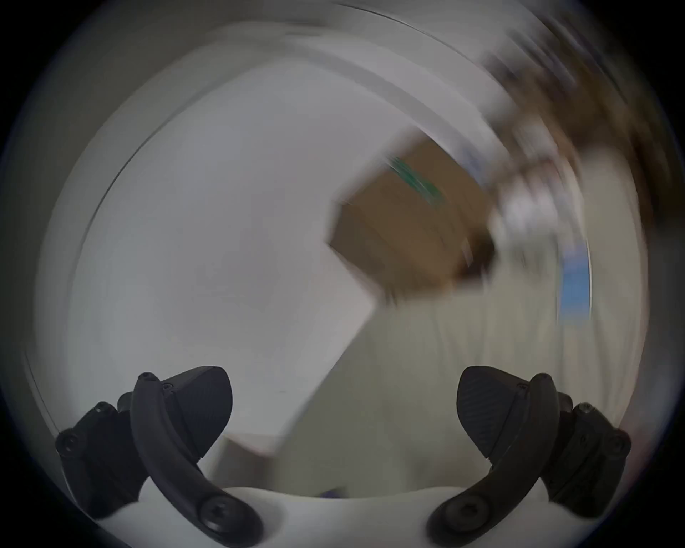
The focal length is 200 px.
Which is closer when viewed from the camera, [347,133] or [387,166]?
[387,166]

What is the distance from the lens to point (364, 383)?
2.514ft

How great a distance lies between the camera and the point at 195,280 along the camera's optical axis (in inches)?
43.55

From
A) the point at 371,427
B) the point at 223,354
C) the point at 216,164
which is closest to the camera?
the point at 371,427

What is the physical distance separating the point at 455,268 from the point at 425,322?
0.706ft

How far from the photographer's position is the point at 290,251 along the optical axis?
1204 mm

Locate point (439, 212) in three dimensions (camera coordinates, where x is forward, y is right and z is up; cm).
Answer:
(67.1, 35.9, 23.0)

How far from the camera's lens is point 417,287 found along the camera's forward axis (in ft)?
2.751

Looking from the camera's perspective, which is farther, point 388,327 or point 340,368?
point 340,368

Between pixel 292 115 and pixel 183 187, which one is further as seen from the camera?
pixel 292 115

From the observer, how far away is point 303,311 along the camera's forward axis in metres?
1.179

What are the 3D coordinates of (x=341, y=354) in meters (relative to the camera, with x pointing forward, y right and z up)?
(1.182, -0.004, -0.494)

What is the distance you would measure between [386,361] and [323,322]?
55.5 cm

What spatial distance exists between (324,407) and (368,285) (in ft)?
2.569

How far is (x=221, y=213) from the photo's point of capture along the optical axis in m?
1.170

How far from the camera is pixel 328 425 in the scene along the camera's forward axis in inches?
31.35

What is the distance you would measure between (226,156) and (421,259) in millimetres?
1547

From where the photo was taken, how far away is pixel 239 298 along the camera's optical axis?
1.135 metres

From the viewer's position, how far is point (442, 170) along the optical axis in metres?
0.695

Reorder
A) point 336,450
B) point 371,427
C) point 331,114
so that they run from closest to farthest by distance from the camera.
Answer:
1. point 371,427
2. point 336,450
3. point 331,114

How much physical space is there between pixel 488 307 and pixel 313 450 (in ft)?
3.245

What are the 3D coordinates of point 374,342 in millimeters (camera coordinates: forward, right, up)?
(942, 158, -333)

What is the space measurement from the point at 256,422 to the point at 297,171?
174.3cm
